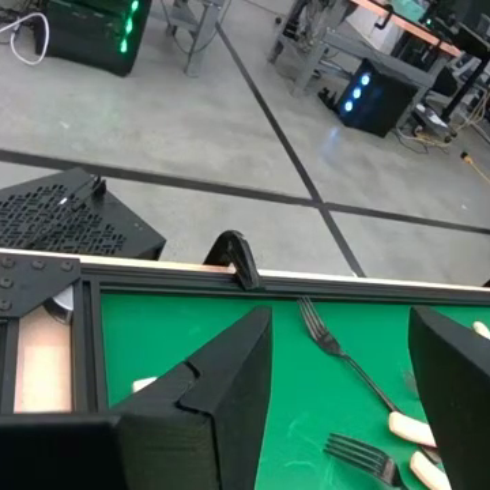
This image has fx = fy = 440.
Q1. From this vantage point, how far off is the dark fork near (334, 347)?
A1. 458mm

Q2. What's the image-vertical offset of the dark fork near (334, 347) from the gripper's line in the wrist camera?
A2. 197mm down

